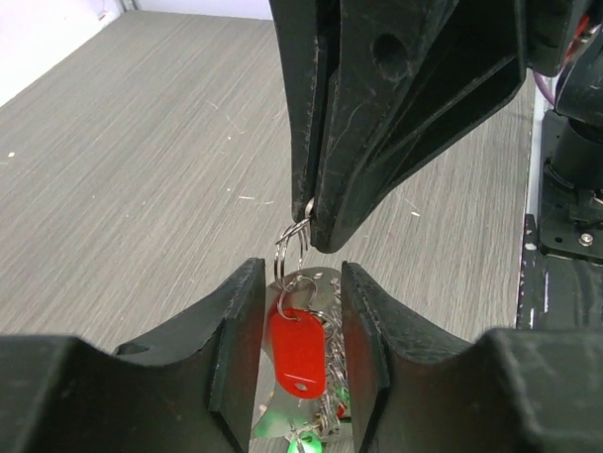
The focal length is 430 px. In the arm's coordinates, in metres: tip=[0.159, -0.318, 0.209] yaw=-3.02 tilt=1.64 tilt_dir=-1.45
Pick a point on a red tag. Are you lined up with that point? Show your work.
Red tag: at (297, 352)
Where the gripper would land if lowered straight down: (305, 290)
Offset right in the image: about -0.006 m
Offset up in the image: about -0.012 m
Image right, in the arm's axes = (cos(yaw), sin(yaw)) = (cos(-3.02), sin(-3.02)) = (-0.993, -0.121)
Image up, in the arm's axes = (-sin(yaw), cos(yaw)) = (0.121, -0.993)
Move = offset right * image right + offset up * image up = -0.006 * (-0.993, -0.121) + (-0.012) * (0.121, -0.993) = (0.005, 0.013) m
New position = tip + move = (0.159, -0.318) + (0.005, 0.013) = (0.164, -0.305) m
Distance to move = sqrt(0.005^2 + 0.013^2) = 0.014 m
Lined up (within 0.02 m)? 0.014 < 0.02, so yes
